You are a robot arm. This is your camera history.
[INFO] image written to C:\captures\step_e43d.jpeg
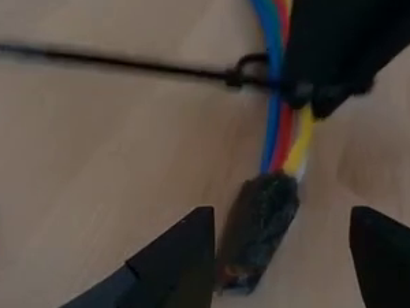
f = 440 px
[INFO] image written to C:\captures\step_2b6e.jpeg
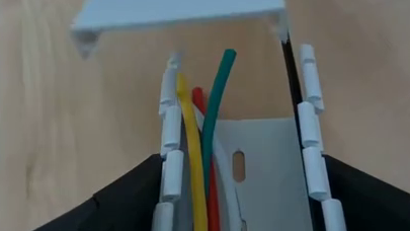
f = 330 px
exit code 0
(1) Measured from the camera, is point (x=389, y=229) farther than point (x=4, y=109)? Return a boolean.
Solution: false
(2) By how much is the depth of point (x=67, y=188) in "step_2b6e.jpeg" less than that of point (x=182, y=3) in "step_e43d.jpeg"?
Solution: 2.6 inches
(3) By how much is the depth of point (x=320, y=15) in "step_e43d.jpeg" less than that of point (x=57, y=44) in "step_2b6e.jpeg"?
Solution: 1.1 inches
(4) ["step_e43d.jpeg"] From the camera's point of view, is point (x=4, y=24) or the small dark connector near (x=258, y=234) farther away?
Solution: point (x=4, y=24)
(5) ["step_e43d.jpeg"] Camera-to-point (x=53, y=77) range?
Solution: approx. 6.0 inches
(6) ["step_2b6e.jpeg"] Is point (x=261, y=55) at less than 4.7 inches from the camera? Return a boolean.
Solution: false
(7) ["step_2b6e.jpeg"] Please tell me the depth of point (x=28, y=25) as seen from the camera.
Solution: approx. 7.5 inches
